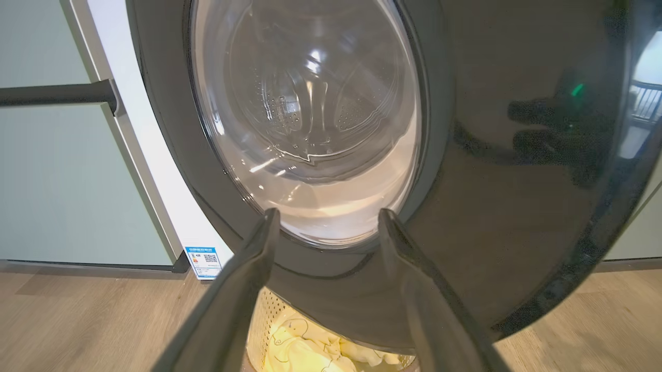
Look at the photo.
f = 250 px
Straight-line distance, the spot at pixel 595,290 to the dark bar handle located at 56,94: 125.3 centimetres.
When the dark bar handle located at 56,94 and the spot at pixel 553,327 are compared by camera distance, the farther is the spot at pixel 553,327.
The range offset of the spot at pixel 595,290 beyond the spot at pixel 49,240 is 11.5 centimetres.
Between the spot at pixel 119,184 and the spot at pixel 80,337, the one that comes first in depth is the spot at pixel 119,184.
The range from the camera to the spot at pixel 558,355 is 51.5 centimetres.
